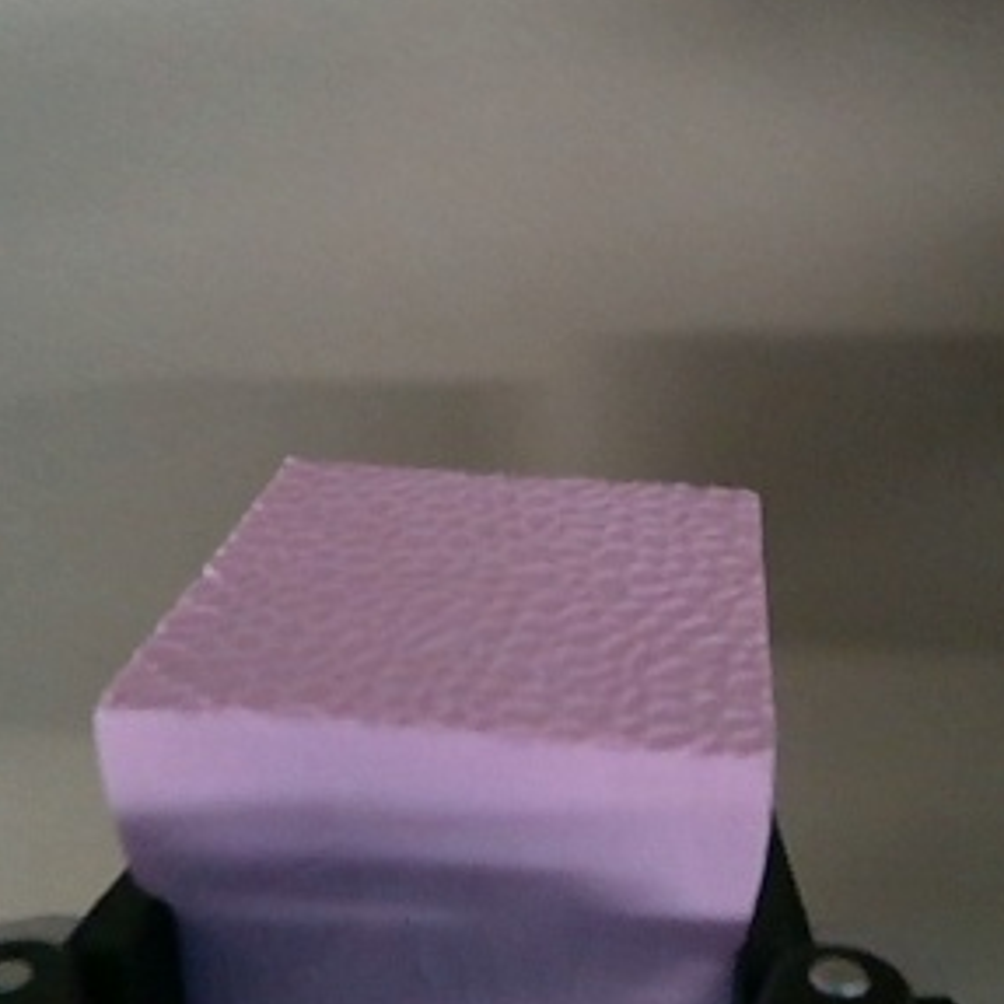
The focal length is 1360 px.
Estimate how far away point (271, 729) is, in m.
0.12
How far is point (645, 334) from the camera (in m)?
0.24
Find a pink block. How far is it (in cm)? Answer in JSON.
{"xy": [435, 753], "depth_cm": 11.5}
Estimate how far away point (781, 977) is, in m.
0.12
